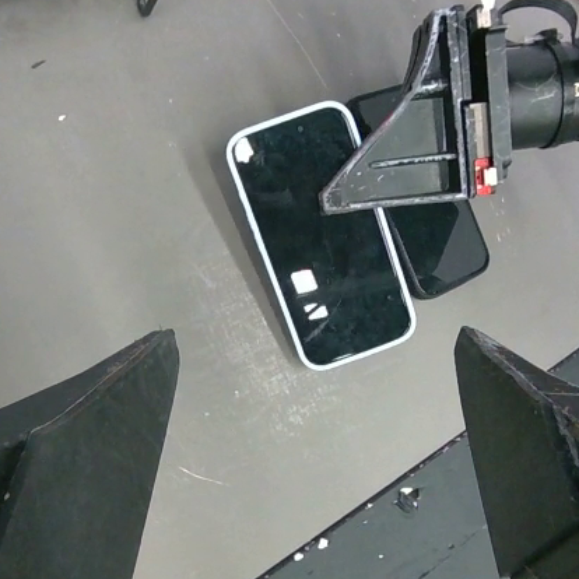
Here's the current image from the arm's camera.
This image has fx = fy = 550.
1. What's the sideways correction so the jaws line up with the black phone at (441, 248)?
Around 9.1 cm to the right.
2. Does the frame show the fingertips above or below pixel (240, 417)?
The fingertips appear above pixel (240, 417) in the frame.
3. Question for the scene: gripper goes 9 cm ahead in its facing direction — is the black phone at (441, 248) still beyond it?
yes
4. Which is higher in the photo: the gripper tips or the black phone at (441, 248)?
The black phone at (441, 248) is higher in the photo.
